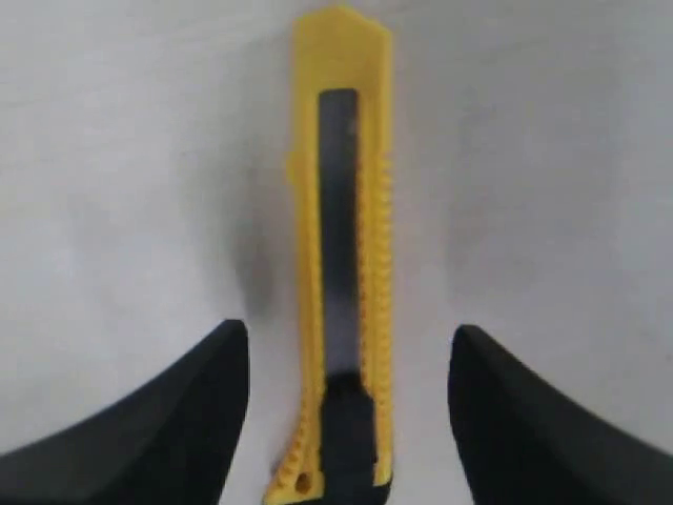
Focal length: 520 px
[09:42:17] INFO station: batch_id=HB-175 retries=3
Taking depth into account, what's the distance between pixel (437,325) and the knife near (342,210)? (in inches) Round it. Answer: 2 inches.
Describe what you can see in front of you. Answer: A yellow utility knife with a black strip along its middle lies on a plain, pale grey-white surface. My two dark gripper fingers reach in from the bottom corners, one on either side of it. The picture is slightly blurry, and nothing else is on the surface.
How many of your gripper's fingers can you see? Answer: I can see two of my gripper's fingers.
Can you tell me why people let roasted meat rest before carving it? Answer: Resting lets the juices settle back through the meat, so less runs out when it is cut.
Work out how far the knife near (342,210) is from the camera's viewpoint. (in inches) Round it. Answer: 5 inches.
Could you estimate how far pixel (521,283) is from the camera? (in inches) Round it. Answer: 6 inches.
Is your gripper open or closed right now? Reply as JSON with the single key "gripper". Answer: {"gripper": "open"}
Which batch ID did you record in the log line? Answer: Batch ID HB-175
